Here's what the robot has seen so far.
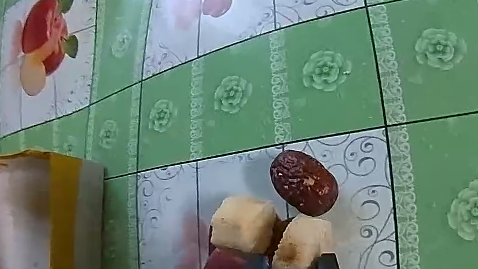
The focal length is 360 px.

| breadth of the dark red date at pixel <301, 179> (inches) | 0.8 |
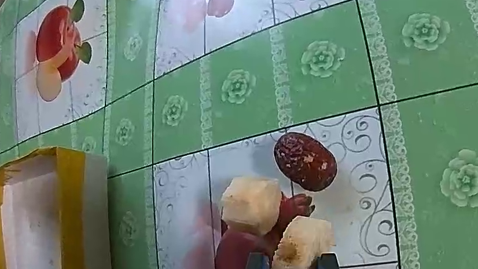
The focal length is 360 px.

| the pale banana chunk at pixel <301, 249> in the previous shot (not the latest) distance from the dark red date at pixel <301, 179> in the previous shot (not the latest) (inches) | 1.2 |
